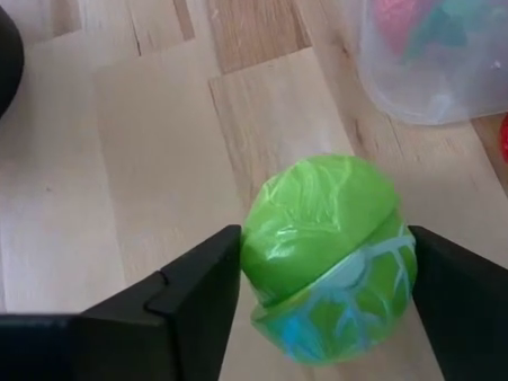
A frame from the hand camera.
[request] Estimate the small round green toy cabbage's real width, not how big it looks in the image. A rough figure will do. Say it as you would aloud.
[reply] forty-three millimetres
